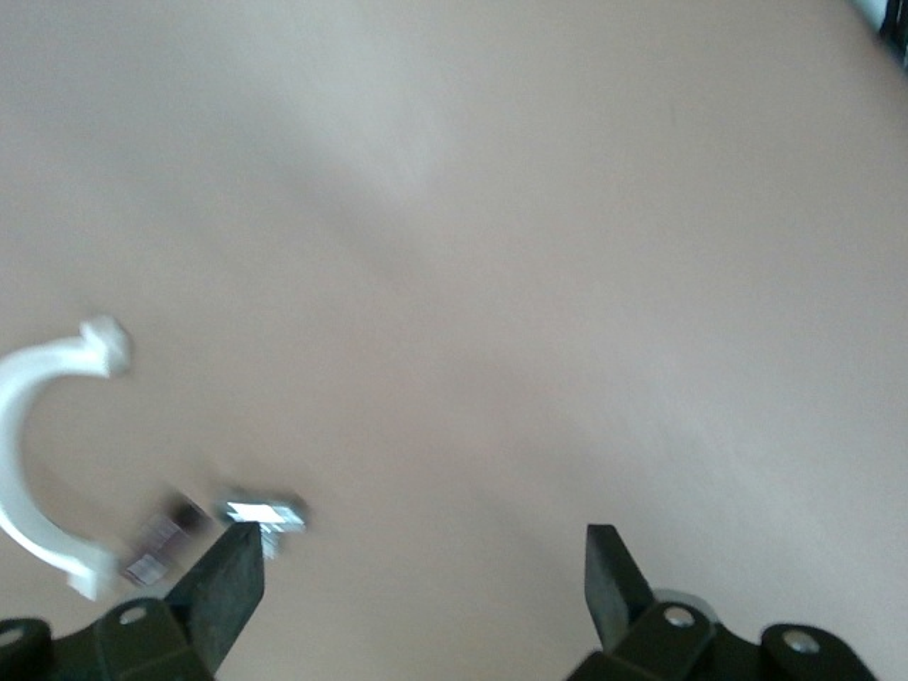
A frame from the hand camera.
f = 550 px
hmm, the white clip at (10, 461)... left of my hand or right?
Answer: left
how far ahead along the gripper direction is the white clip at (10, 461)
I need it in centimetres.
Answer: approximately 23.9 cm
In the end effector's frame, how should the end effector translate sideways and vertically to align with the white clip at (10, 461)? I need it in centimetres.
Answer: left by 32.5 cm, down by 4.5 cm
